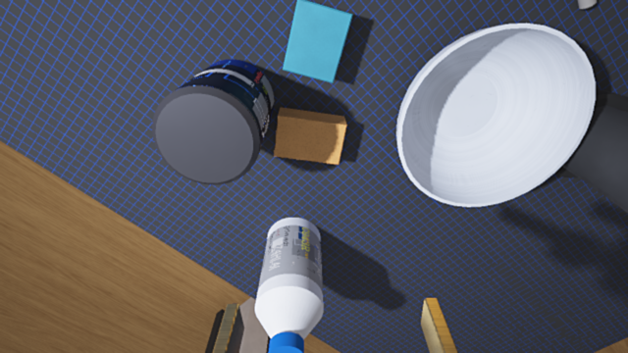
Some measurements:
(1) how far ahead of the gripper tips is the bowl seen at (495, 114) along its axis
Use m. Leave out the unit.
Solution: 0.240
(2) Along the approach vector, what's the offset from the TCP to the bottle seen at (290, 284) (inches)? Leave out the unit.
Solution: 5.4
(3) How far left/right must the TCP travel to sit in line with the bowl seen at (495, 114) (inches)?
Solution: right 6.8
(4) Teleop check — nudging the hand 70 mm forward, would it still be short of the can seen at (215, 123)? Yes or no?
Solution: yes
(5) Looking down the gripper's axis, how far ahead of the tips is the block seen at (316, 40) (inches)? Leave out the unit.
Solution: 8.3
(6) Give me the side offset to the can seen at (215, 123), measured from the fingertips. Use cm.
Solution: left 7.3
